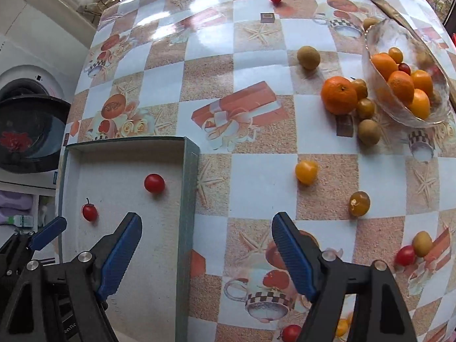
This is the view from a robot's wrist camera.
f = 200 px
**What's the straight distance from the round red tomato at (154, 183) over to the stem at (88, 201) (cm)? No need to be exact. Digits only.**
13

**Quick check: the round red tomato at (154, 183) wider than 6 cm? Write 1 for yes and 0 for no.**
0

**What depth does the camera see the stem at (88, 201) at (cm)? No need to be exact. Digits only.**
25

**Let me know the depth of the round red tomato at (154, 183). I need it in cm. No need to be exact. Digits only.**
21

